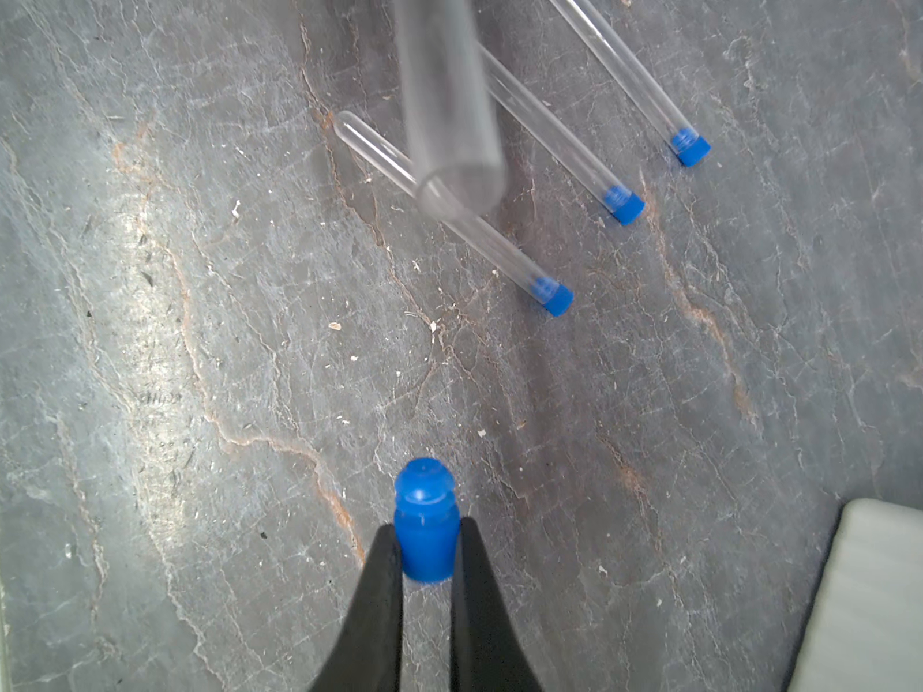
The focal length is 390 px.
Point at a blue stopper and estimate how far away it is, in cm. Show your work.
Position in the image: (428, 515)
Endpoints: (393, 520), (460, 520)
Apparent size = 460 - 393 = 67 px
True size ≈ 1.6 cm
Depth = focal length * true size / apparent size = 390 * 1.6 / 67 = 9.3 cm
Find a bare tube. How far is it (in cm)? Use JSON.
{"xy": [359, 135], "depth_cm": 21.0}
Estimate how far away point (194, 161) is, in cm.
19.7
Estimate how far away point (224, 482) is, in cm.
19.5
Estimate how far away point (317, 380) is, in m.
0.206
